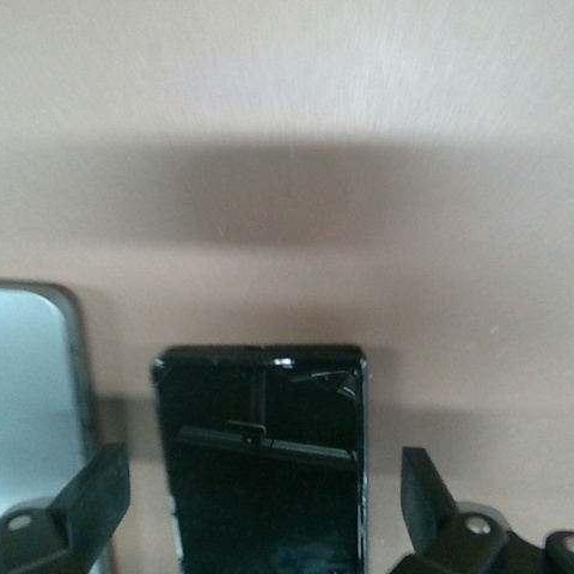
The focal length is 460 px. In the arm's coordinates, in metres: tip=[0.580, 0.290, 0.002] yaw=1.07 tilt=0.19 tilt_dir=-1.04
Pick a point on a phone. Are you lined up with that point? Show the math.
Phone: at (264, 460)
Going straight down, the gripper lands at: (270, 457)
Gap right in the image ≈ 0.000 m
Gap up in the image ≈ 0.006 m
Image right, in the arm's axes = (cos(yaw), sin(yaw)) = (cos(1.07), sin(1.07)) = (0.480, 0.877)
Image up, in the arm's axes = (-sin(yaw), cos(yaw)) = (-0.877, 0.480)
Move = gap right × image right + gap up × image up = 0.000 × (0.480, 0.877) + 0.006 × (-0.877, 0.480) = (-0.005, 0.003) m
New position = tip + move = (0.580, 0.290) + (-0.005, 0.003) = (0.575, 0.293) m
Length of the move = √((-0.005)² + 0.003²) = 0.006 m
Lined up (within 0.02 m)? 0.006 < 0.02, so yes
